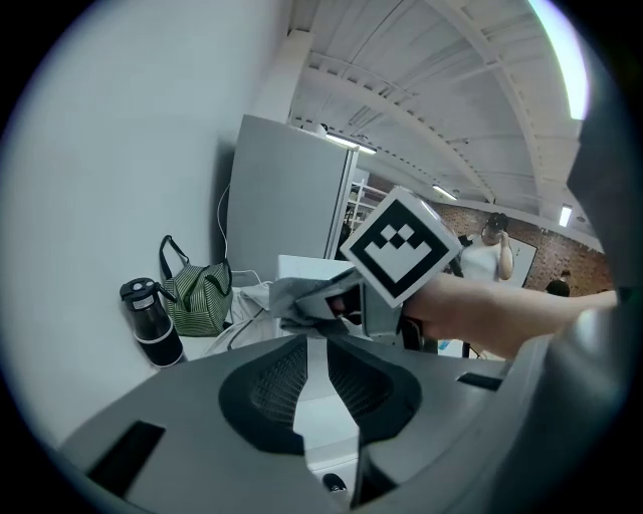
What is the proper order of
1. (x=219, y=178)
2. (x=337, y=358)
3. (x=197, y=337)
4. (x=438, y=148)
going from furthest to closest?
(x=438, y=148), (x=219, y=178), (x=197, y=337), (x=337, y=358)

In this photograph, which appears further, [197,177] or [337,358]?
[197,177]

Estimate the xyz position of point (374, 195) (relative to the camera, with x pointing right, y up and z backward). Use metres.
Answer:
(1.342, 1.504, -3.674)

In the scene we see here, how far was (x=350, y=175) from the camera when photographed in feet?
2.372

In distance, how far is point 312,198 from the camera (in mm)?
704

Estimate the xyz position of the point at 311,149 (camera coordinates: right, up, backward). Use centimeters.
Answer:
(-4.8, 48.1, -61.9)

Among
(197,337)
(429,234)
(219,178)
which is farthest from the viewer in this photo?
(219,178)

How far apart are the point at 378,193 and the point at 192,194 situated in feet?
12.933

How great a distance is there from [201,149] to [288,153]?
13.88 inches

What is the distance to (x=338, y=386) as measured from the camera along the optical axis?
86mm

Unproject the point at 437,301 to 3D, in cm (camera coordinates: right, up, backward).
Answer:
(8.7, -3.7, -9.5)

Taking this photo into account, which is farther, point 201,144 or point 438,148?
point 438,148

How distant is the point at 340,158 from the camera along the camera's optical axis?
0.682 metres

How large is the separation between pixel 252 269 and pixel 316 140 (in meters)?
0.687

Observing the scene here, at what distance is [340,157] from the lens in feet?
2.233

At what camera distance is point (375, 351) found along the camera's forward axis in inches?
2.82

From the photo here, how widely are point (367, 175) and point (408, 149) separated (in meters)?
1.313

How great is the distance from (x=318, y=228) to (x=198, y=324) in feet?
2.083

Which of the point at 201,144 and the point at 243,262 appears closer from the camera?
the point at 201,144

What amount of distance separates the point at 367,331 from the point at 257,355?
3.72 inches

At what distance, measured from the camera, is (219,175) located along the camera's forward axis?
1.943ft

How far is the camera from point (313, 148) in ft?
2.035

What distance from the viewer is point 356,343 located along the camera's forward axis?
0.085 meters
